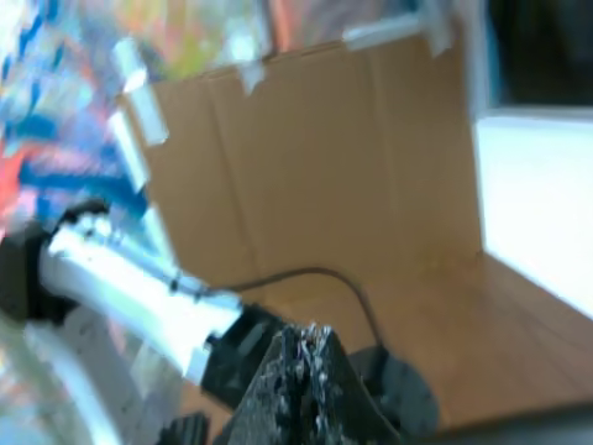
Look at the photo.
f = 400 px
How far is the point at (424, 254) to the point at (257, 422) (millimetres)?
Just about 1082 mm.
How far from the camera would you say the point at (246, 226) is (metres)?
The depth is 1.022 m.
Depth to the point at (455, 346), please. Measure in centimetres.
Approximately 76.4 cm.
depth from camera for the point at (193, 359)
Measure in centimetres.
Maybe 29.5 cm.
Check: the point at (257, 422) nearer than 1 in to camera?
nope
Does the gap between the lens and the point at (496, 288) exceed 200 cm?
nope
